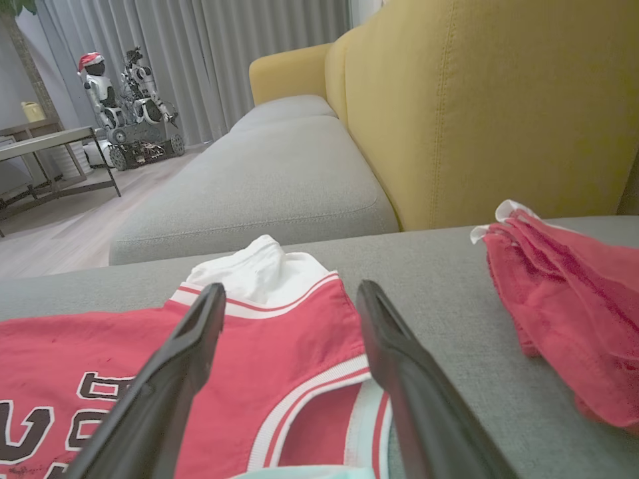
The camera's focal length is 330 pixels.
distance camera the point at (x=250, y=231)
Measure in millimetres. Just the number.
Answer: 574
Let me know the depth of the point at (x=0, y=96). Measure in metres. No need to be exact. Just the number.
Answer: 2.36
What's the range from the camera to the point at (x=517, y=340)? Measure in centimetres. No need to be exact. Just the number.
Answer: 22
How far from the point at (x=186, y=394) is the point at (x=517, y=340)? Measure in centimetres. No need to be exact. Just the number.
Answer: 22
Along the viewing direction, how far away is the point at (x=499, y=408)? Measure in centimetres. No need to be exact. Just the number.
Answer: 18
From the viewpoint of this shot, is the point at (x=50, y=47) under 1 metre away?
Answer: No
